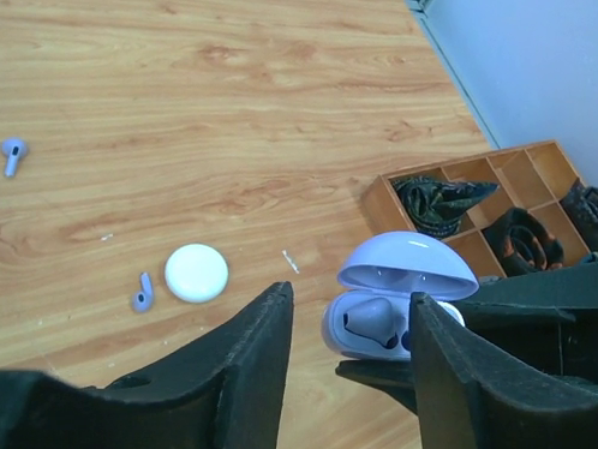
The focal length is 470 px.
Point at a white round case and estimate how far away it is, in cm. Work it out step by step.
Position in the image: (196, 273)
Opposite edges: (165, 273), (228, 273)
Size in the image = 228 − 165 = 63 px
Actual size ≈ 4.9 cm
Depth = focal length × actual size ÷ size in the image = 470 × 4.9 ÷ 63 = 36.6 cm
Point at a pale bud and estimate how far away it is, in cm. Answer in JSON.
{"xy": [142, 300], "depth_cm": 35.9}
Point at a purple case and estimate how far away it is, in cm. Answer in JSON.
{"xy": [394, 298], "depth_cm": 15.3}
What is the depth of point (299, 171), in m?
0.50
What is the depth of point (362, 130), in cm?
57.2
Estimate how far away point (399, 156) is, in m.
0.58
